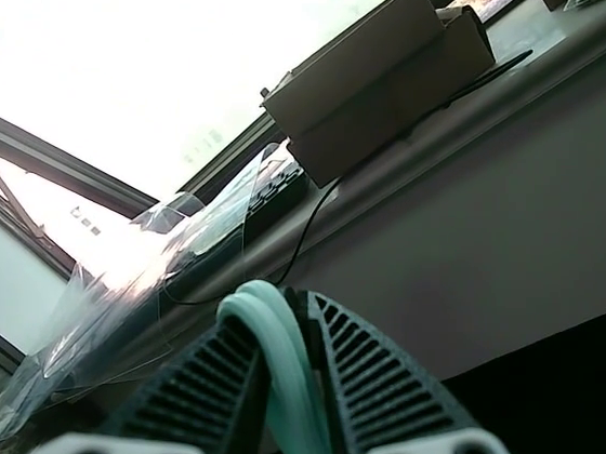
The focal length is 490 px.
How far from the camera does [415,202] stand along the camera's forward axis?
414 mm

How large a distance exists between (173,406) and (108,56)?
80.8 cm

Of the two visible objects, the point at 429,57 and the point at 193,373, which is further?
the point at 429,57

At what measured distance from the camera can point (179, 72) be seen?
80.3cm

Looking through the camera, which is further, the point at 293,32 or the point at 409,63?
the point at 293,32

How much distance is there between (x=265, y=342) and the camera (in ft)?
0.38

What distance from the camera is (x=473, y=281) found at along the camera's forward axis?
1.499 ft

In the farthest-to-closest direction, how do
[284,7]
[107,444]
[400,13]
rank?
[284,7]
[400,13]
[107,444]

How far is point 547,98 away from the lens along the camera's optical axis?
1.132 ft

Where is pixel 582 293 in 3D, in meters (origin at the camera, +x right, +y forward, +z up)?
(0.256, 0.445, -0.061)

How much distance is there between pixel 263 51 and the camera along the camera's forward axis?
773 mm

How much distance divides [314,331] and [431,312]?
0.39 meters

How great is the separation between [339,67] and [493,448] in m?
0.34

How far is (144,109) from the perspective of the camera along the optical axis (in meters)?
0.85

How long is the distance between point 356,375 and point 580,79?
0.32m

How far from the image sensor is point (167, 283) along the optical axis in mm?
534

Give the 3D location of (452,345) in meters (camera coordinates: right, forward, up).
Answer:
(0.153, 0.501, -0.121)

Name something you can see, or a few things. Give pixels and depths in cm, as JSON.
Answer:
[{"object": "cardboard box", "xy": [379, 82], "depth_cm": 38.1}]
